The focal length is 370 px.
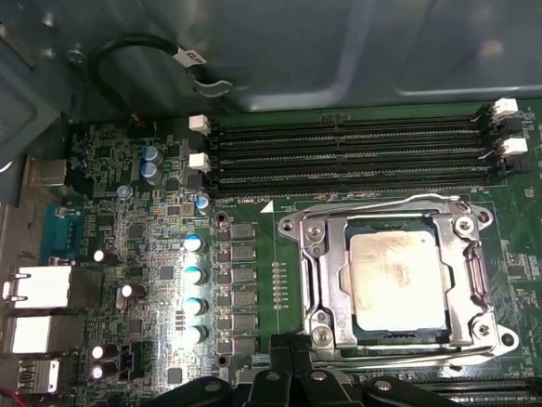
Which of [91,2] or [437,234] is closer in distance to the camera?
[91,2]

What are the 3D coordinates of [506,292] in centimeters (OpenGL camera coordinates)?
(10.8, -4.1, -16.8)

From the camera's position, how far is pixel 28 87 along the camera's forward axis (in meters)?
0.129

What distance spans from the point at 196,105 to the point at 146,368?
0.129m

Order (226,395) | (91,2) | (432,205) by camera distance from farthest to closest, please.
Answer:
(432,205) > (91,2) > (226,395)

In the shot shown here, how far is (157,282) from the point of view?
0.571 feet

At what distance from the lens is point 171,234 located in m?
0.180

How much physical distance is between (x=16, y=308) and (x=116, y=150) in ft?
0.290

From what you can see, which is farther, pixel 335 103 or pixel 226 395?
pixel 335 103

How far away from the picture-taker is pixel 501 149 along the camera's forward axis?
0.563 ft

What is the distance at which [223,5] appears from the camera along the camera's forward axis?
135mm

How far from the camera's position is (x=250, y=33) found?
14.9 centimetres

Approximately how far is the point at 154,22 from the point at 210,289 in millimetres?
115

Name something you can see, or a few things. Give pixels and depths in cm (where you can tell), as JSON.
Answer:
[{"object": "black cable", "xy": [132, 41]}, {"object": "grey case wall", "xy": [295, 49], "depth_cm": 15.9}, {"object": "silver cpu cover", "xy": [329, 261], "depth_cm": 16.8}]

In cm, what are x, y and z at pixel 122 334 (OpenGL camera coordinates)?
(-6.9, -6.0, -16.8)

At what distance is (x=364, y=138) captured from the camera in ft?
0.620

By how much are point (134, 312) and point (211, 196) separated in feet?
0.215

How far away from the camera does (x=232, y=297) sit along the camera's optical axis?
0.548ft
